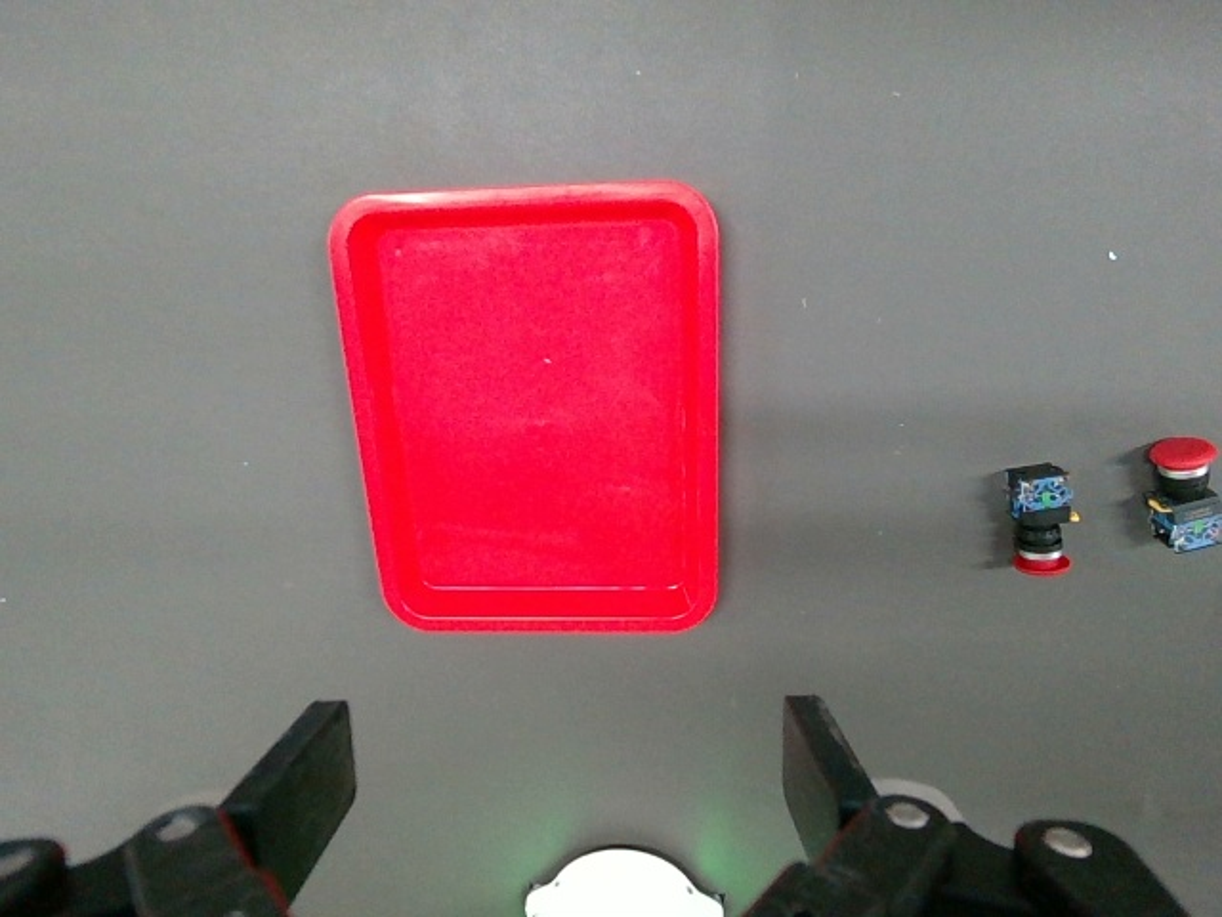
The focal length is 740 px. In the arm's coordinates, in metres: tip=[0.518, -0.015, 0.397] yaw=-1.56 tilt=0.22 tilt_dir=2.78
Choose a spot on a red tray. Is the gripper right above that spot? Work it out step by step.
Red tray: pixel (527, 329)
Where the gripper would land: (646, 393)
Error right in the image ≈ -0.085 m
Error up in the image ≈ 0.048 m
Image right, in the arm's axes = (cos(yaw), sin(yaw)) = (cos(-1.56), sin(-1.56)) = (0.011, -1.000)
Image up, in the arm's axes = (-sin(yaw), cos(yaw)) = (1.000, 0.011)
Move = error right · image right + error up · image up = -0.085 · (0.011, -1.000) + 0.048 · (1.000, 0.011) = (0.047, 0.086) m
Goal = tip + move = (0.518, -0.015) + (0.047, 0.086) = (0.565, 0.071) m
Distance to move = √(0.047² + 0.086²) = 0.098 m
Lined up (within 0.02 m)? 0.098 ≥ 0.02, so no
